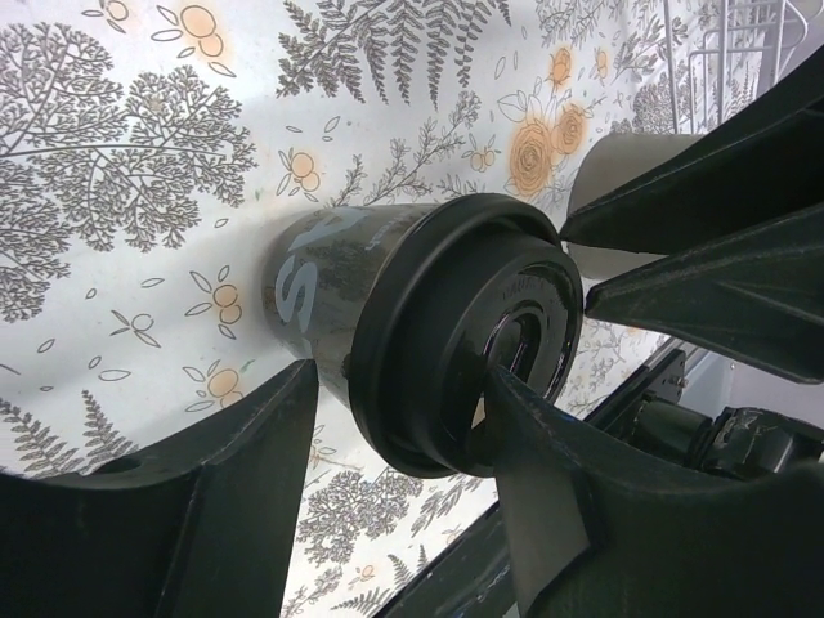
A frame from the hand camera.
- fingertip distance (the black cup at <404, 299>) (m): 0.035
